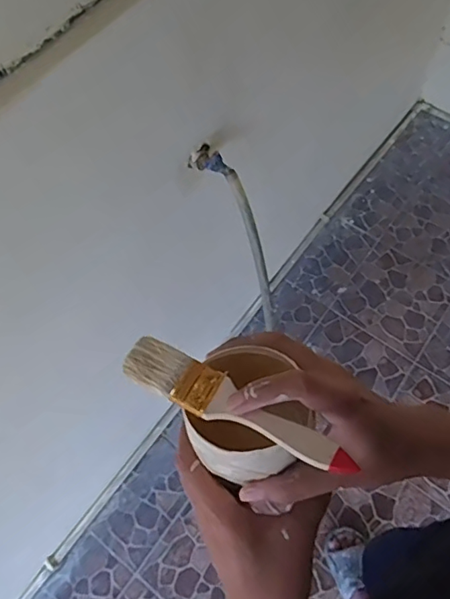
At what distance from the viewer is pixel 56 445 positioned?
1.61 meters

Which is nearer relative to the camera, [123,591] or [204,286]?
[123,591]

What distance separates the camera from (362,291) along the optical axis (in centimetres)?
164.4

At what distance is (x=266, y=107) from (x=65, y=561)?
1313 mm

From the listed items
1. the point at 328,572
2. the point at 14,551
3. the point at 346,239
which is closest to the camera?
the point at 328,572

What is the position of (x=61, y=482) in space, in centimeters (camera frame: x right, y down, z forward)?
(-46.6, 52.1, 159.2)

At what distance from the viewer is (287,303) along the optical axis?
65.72 inches

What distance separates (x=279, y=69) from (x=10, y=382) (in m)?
1.16

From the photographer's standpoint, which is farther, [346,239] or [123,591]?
[346,239]

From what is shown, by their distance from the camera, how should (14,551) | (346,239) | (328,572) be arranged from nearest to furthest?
(328,572) < (14,551) < (346,239)

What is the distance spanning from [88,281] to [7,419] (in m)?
0.45

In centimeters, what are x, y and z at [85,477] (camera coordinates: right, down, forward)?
(-40.3, 51.6, 161.5)

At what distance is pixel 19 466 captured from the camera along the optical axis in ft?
5.13

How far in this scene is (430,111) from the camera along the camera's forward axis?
1.88 metres

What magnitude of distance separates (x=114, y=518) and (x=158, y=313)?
58.6 cm

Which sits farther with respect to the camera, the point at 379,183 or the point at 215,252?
the point at 379,183

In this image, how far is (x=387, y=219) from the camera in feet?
5.64

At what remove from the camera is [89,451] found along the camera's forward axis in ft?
5.36

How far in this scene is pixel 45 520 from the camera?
155.3cm

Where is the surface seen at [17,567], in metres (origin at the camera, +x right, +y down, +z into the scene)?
(-0.545, 0.705, 1.496)

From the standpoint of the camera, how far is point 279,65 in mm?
1346

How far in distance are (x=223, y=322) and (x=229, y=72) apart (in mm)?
753

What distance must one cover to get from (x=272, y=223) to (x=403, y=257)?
442 millimetres
